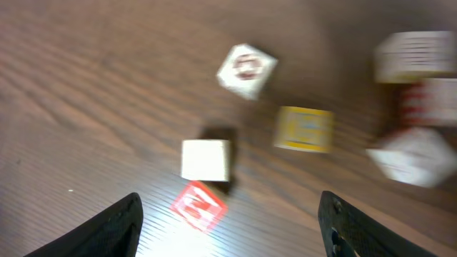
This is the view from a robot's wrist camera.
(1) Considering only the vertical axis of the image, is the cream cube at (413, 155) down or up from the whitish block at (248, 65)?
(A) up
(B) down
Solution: B
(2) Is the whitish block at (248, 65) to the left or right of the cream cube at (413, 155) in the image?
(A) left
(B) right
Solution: A
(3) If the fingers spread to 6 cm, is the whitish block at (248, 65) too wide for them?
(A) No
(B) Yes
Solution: A
